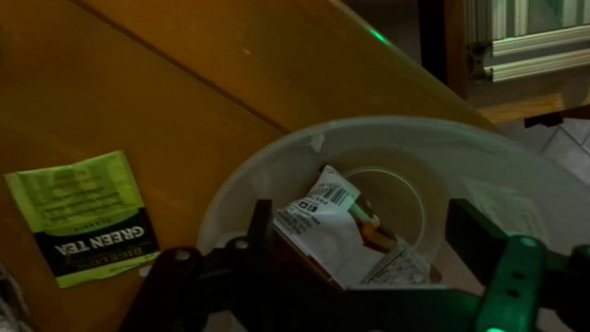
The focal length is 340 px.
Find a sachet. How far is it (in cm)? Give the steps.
Position in the image: (88, 221)
Opposite edges: (64, 165), (106, 277)
Size in pixels = √((106 − 64)² + (277 − 165)²) = 120 px
True size ≈ 7.6 cm
Depth = focal length × true size / size in pixels = 340 × 7.6 / 120 = 21.5 cm
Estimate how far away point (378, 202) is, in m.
0.239
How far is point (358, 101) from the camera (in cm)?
22.3
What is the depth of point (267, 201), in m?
0.153
